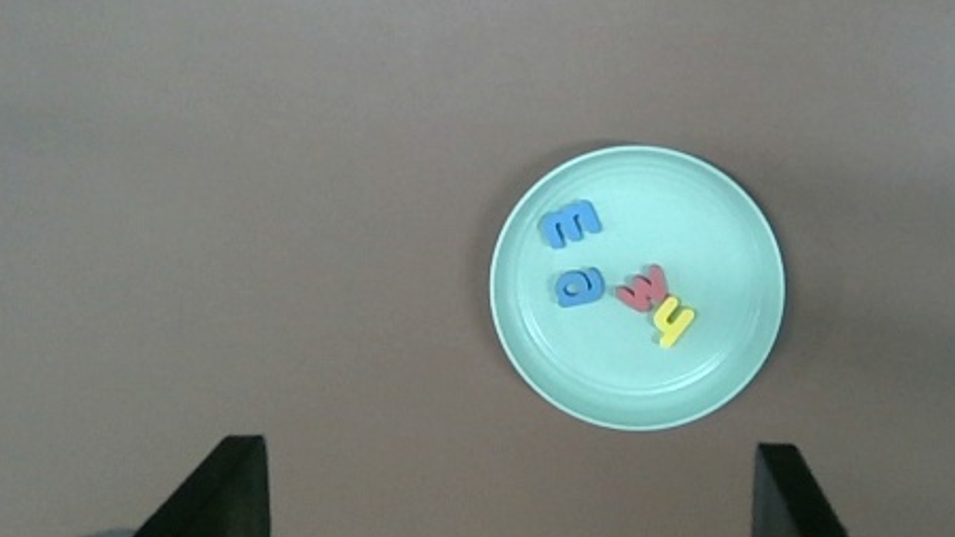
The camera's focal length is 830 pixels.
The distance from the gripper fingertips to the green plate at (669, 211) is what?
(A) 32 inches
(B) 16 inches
(B) 16 inches
